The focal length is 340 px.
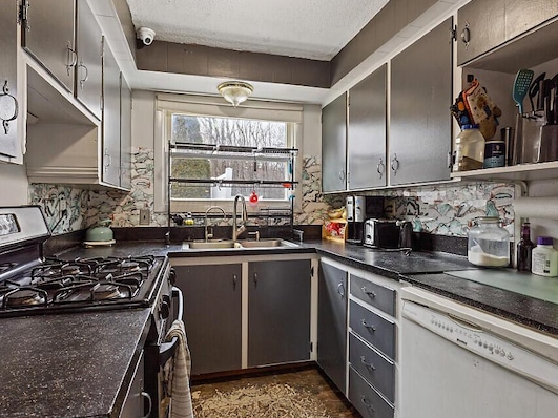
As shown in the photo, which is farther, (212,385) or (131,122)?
(131,122)

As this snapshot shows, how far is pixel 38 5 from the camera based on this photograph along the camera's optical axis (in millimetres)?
1070

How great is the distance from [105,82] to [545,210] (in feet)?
7.40

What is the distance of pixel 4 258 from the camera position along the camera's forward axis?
1.29 meters

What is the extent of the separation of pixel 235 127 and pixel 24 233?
1.95 metres

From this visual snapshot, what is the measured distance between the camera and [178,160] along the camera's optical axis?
2.90 meters

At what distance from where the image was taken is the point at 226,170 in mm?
3006

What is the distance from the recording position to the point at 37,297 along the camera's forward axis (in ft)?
3.19

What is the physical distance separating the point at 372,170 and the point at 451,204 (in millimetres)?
516

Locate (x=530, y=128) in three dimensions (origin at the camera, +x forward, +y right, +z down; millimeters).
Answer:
(1384, 992, -318)

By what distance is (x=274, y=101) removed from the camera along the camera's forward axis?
3.06 m

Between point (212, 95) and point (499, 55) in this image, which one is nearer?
point (499, 55)

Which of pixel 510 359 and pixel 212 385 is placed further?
pixel 212 385

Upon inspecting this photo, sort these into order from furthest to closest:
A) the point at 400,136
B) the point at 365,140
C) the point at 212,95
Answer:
1. the point at 212,95
2. the point at 365,140
3. the point at 400,136

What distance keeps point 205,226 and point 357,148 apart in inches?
53.2

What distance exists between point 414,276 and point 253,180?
6.08 feet

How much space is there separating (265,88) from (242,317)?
1.76 metres

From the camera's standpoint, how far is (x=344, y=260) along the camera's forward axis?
79.3 inches

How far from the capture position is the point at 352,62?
2.38 meters

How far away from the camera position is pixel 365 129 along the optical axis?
2.39 metres

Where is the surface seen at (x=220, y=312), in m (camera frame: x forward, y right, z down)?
(2.29, -0.40, 0.69)

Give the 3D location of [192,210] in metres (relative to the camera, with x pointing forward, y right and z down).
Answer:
(2.90, -0.73, 0.01)

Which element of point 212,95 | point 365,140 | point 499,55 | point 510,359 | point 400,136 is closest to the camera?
point 510,359
